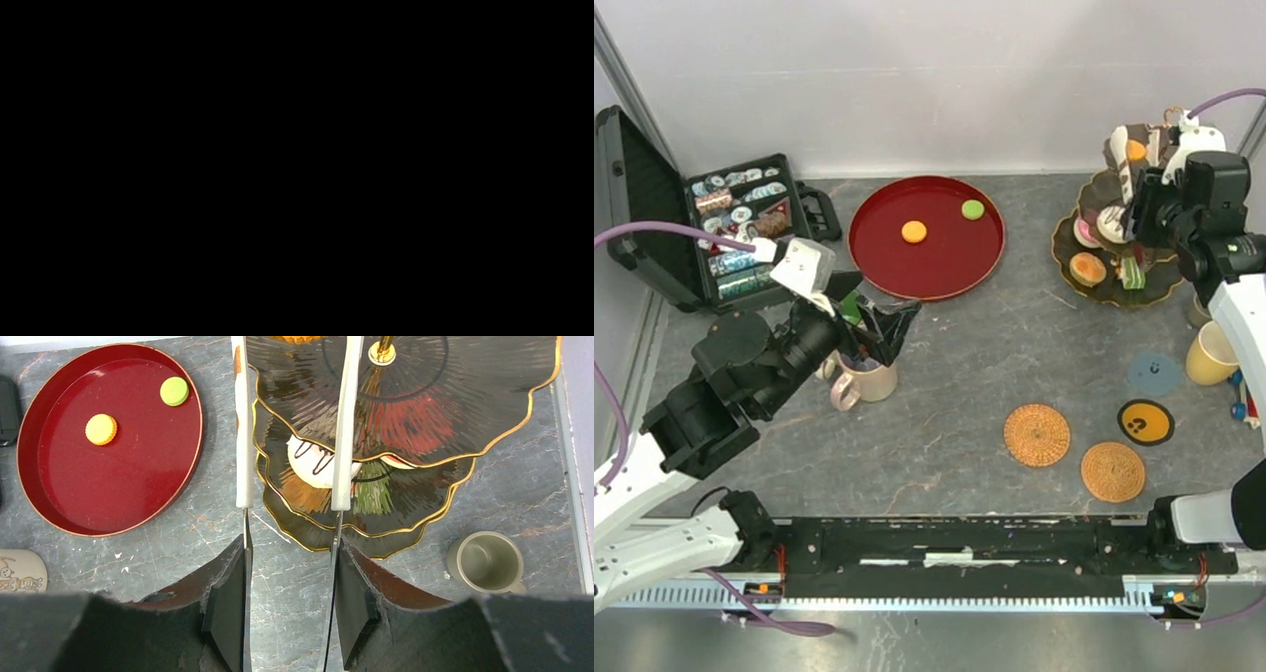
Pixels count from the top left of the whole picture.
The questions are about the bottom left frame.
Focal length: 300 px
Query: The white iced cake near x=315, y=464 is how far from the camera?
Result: approx. 26.1 cm
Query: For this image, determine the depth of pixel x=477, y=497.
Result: approx. 38.5 cm
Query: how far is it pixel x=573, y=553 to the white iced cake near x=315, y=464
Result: approx. 34.3 cm
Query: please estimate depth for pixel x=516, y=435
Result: approx. 39.1 cm
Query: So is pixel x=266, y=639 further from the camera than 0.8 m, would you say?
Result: no
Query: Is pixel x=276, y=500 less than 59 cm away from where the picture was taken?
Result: yes
